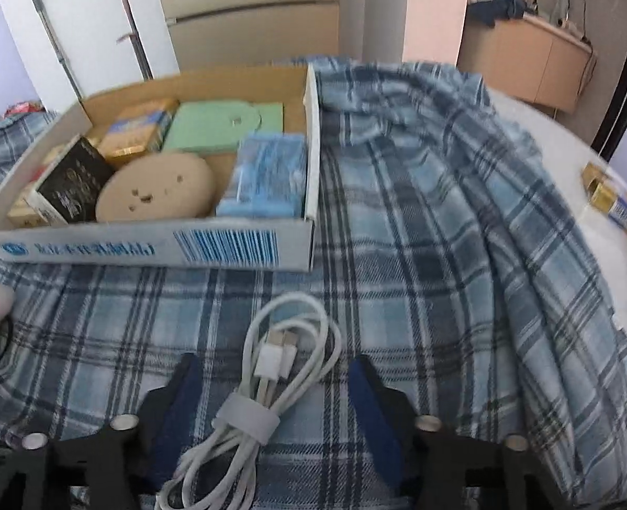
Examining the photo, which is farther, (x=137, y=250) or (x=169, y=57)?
(x=169, y=57)

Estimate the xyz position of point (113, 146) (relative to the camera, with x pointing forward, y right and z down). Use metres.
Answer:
(0.207, -0.154, -0.089)

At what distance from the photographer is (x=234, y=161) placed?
0.722 ft

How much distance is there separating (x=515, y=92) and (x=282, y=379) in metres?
1.58

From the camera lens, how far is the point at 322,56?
355mm

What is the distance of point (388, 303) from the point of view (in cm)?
15.8

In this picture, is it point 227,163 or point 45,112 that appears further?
point 45,112

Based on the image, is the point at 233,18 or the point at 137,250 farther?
the point at 233,18

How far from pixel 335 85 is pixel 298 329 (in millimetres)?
245

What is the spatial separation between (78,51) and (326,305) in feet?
5.68

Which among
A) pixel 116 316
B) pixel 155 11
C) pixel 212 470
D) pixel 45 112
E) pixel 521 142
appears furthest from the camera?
pixel 155 11

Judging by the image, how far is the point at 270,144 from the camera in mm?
189

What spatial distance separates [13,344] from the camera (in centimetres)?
12.9

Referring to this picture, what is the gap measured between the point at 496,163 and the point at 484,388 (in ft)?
0.46

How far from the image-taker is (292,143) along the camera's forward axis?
19.7cm

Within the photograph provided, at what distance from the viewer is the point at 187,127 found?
23.6 cm

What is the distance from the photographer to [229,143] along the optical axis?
8.90 inches

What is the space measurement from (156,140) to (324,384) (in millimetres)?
212

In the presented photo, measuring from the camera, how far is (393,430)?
7.3 cm

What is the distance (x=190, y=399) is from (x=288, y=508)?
0.206ft

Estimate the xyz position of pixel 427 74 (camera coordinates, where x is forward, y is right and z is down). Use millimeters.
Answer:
(227, 99, -150)

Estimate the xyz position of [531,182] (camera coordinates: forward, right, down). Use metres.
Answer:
(0.166, 0.139, -0.047)

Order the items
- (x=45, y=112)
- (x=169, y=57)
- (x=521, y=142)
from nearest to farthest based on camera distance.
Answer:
(x=521, y=142)
(x=45, y=112)
(x=169, y=57)
